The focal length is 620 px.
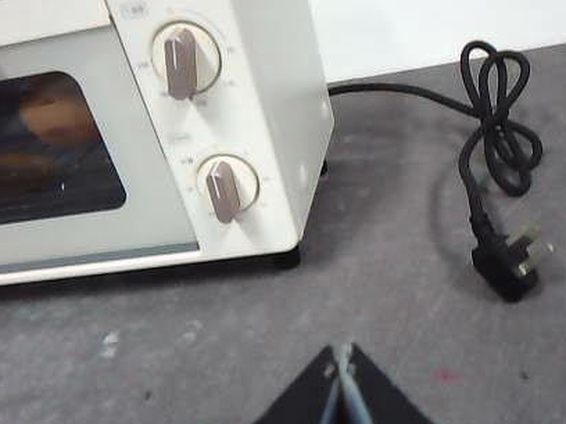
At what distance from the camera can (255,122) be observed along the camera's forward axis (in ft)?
1.140

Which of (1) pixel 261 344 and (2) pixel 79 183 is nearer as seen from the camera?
(1) pixel 261 344

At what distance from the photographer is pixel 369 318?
1.155 feet

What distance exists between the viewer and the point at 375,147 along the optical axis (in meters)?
0.565

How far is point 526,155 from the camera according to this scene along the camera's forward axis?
47.2cm

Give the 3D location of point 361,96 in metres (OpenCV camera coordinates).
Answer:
(0.087, -0.128, 0.693)

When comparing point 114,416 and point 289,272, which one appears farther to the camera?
point 289,272

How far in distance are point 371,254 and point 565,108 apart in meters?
0.261

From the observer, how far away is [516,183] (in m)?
0.442

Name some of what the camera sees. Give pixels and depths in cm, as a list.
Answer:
- potato [54,118]: 37.0 cm

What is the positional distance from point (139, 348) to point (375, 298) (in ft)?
0.474

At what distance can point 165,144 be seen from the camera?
14.30 inches

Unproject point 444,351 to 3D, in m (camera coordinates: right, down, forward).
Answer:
(0.083, 0.072, 0.314)

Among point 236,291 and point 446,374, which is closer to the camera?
point 446,374

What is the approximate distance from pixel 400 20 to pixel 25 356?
1.747 ft

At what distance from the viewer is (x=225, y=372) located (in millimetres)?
343

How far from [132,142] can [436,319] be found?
7.83 inches

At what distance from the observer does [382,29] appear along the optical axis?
28.75 inches
